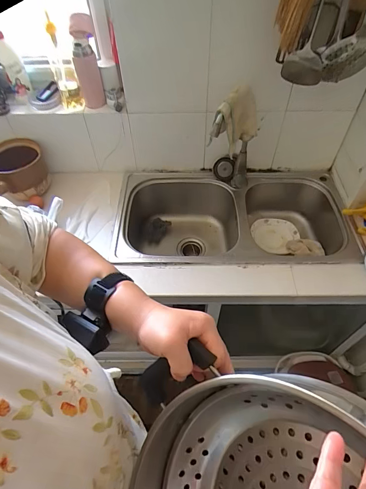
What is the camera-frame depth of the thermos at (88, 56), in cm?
89.6
